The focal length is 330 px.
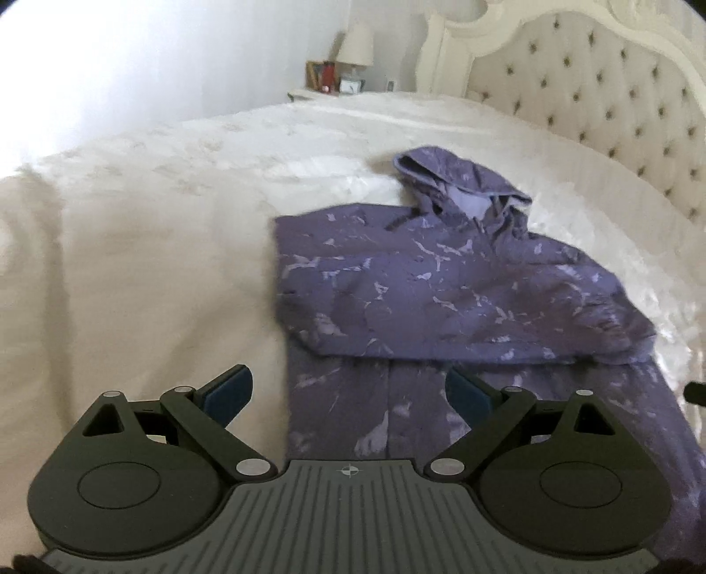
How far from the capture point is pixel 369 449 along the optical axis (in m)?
0.188

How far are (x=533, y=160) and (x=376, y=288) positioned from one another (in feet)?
2.633

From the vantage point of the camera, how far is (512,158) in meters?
0.754

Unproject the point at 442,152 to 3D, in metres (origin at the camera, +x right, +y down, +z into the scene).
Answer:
(0.152, -0.255, 0.512)

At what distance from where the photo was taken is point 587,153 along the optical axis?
897 mm

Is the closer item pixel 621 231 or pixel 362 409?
pixel 362 409

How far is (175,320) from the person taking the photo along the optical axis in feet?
0.730

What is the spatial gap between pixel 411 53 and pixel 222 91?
92.9 centimetres

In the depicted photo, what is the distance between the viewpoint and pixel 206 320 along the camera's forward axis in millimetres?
229

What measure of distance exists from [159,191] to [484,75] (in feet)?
4.538

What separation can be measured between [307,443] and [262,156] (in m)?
0.435

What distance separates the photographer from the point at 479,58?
106.2 cm

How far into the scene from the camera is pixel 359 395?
215 millimetres

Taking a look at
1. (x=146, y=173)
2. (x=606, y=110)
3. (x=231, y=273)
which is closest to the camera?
(x=231, y=273)

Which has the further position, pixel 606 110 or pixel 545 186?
pixel 606 110

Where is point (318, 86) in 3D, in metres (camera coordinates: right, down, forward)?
(-0.171, -1.014, 1.314)

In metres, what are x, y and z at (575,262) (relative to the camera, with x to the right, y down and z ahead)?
(0.323, -0.055, 0.398)

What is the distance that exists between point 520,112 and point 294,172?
3.891ft

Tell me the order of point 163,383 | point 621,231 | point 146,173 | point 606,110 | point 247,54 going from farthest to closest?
point 247,54 → point 606,110 → point 621,231 → point 146,173 → point 163,383

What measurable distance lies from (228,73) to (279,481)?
1.526 meters

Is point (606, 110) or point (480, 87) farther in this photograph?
point (480, 87)

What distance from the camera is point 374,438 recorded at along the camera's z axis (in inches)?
7.66

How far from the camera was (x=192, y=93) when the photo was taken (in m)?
1.020
